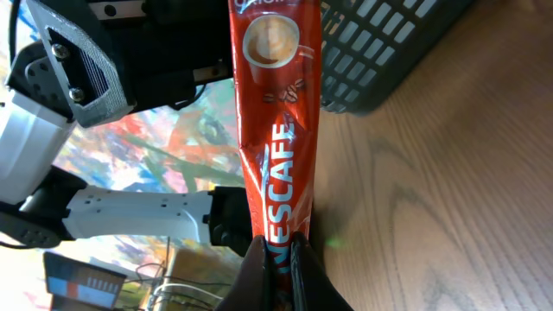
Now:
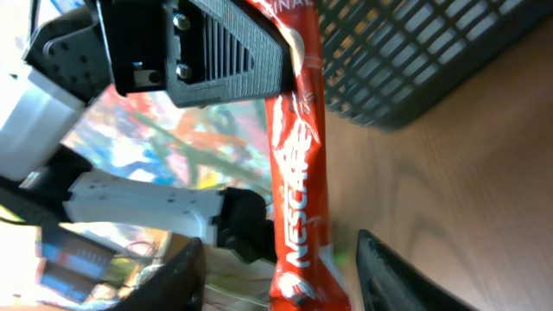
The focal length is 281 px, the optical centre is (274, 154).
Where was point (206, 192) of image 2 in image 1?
[197, 193]
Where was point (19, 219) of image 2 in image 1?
[20, 243]
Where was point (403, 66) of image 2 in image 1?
[362, 49]
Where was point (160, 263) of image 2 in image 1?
[171, 281]
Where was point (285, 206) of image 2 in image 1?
moved
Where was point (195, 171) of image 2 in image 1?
[193, 185]
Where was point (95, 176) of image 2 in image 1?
[90, 192]
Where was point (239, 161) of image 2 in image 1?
[235, 169]
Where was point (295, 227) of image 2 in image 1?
moved
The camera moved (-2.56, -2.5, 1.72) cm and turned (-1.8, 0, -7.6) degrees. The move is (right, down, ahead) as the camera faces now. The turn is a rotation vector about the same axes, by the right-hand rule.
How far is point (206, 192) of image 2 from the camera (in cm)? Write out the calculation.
In image 1: (197, 193)
Lens distortion: small
Corrected for the turn = (197, 193) rotated by (1.8, 0, 7.6) degrees = (193, 174)
Shift in y = 174 - 192 = -18 px
Pixels from centre = 174 - 154 = 20 px
Depth = (focal length * move down - pixels from centre * move ahead) / shift = (281 * (-2.5) - 20 * 1.72) / (-18) = (-702.5 - 34.4) / (-18) = -736.9 / (-18) = 40.9 cm
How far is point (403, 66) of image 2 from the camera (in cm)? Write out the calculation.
In image 1: (362, 49)
Lens distortion: small
Corrected for the turn = (362, 49) rotated by (1.8, 0, 7.6) degrees = (377, 52)
Shift in x = 377 - 403 = -26 px
Pixels from centre = 377 - 274 = 103 px
Depth = (focal length * move right - pixels from centre * move ahead) / shift = (281 * (-2.56) - 103 * 1.72) / (-26) = (-719.36 - 177.16) / (-26) = -896.52 / (-26) = 34.5 cm
